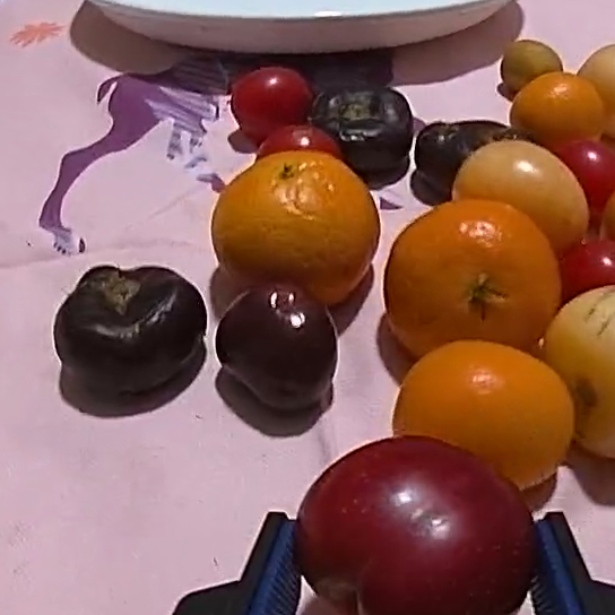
Check whether the width of the dark brown wrinkled fruit at [275, 338] is under 0.07 m. (Y/N)
Y
